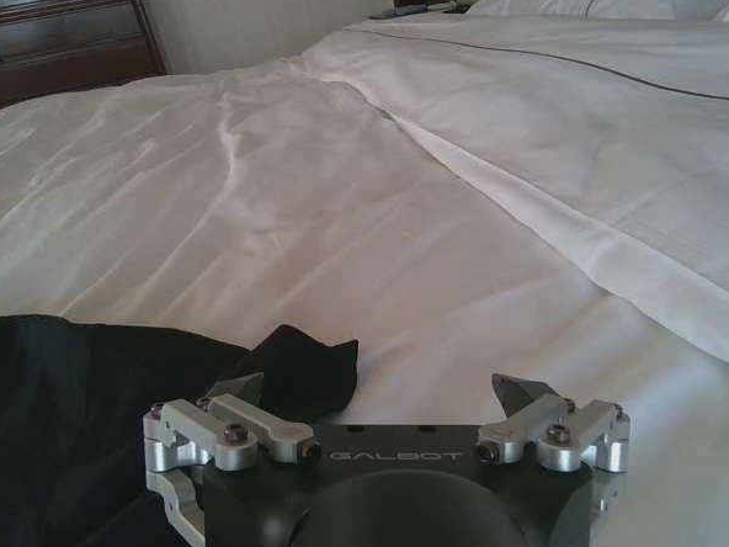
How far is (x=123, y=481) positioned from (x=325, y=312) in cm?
15.0

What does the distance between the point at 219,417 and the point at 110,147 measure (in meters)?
0.76

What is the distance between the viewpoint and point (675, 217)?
28.5 cm

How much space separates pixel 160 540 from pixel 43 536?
2.02 inches

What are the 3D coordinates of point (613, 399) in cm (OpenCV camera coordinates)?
(12.0, 6.1, 23.2)

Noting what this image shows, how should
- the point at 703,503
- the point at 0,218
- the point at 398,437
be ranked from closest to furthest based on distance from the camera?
the point at 398,437 → the point at 703,503 → the point at 0,218

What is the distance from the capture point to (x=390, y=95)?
67.8 cm

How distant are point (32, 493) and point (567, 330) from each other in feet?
0.94

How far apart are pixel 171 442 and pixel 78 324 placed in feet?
0.73

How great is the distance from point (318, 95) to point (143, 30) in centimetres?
221.7

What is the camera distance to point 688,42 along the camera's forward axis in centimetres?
48.8

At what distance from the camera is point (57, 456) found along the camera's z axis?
245 millimetres

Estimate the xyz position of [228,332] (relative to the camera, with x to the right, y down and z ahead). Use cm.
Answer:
(-9.3, 4.0, 32.5)

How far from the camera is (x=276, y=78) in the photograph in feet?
3.82

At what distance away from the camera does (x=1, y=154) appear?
2.633 feet

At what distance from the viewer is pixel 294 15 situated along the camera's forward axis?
10.147ft

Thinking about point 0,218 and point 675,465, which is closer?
point 675,465

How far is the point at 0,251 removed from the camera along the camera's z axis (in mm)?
478

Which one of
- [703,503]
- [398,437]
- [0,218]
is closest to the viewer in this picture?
[398,437]

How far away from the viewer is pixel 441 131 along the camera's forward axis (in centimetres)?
53.0

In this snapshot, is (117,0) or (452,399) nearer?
(452,399)

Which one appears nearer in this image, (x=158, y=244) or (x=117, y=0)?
(x=158, y=244)

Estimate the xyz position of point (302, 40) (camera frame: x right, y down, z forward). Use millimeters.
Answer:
(-415, -1551, 3173)
